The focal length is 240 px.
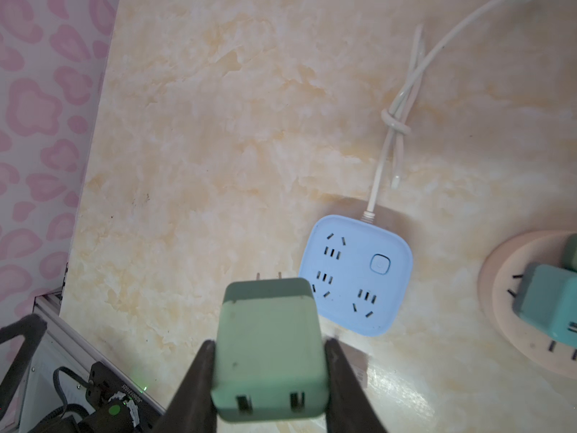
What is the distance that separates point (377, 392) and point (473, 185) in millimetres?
214

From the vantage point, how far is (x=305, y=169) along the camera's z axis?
0.289m

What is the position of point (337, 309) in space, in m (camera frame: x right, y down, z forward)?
(0.047, 0.086, 0.245)

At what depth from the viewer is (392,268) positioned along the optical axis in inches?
9.06

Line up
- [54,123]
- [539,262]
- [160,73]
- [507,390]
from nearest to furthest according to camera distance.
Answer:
[539,262], [507,390], [160,73], [54,123]

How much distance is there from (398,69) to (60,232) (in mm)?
664

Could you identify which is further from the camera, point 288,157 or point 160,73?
point 160,73

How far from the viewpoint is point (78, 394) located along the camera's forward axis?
1.326ft

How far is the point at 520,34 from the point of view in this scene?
0.757ft

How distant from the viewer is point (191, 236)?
34.1cm

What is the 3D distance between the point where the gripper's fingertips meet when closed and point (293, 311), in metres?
0.019

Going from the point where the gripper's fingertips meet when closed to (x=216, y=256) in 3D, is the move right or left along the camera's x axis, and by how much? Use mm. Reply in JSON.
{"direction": "left", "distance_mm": 92}

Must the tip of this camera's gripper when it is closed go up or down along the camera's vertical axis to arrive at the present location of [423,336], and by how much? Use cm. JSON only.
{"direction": "down", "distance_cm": 5.9}

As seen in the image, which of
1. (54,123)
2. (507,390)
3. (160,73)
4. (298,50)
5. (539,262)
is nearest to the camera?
(539,262)

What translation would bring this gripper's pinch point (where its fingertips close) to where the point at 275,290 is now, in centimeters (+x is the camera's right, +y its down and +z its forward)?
(0.3, -2.0, 1.3)

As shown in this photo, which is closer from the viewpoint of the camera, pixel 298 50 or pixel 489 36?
pixel 489 36

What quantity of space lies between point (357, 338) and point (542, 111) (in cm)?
25.3

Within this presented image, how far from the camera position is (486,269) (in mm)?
227

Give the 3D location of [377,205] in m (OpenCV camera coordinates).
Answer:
(0.092, -0.010, 0.264)

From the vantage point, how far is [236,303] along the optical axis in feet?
0.328

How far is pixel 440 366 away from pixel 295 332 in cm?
23.0

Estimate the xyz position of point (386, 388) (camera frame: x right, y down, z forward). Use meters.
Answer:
(0.099, 0.166, 0.258)

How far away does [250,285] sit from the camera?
0.358 feet

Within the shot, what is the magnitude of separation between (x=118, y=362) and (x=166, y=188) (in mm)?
291

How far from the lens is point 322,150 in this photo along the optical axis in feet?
0.929

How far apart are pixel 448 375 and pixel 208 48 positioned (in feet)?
1.513

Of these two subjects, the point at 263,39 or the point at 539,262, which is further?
the point at 263,39
